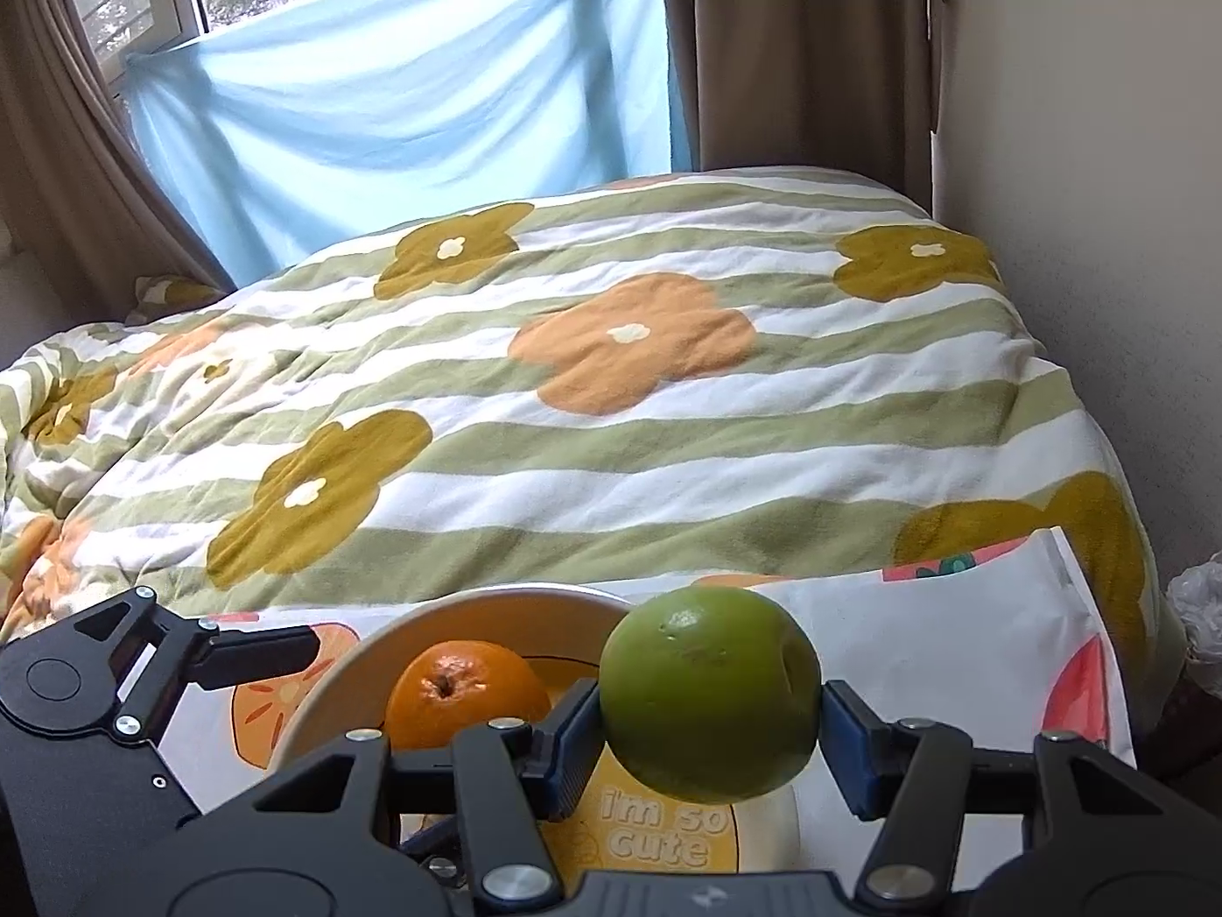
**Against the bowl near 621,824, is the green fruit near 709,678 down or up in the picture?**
Up

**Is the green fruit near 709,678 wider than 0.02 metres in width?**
Yes

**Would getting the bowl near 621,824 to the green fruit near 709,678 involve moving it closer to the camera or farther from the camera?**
Closer

